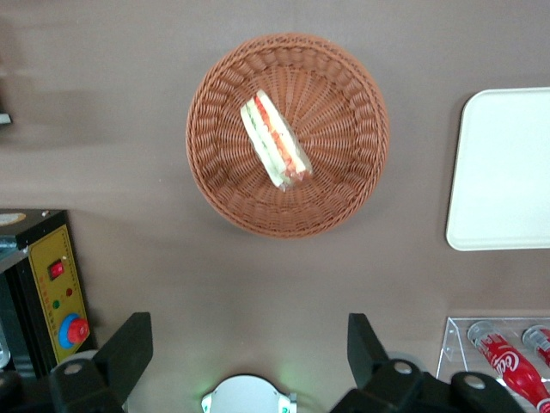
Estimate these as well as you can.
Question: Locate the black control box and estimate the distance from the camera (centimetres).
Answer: (46, 292), 53.0cm

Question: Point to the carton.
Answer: I don't see a carton.

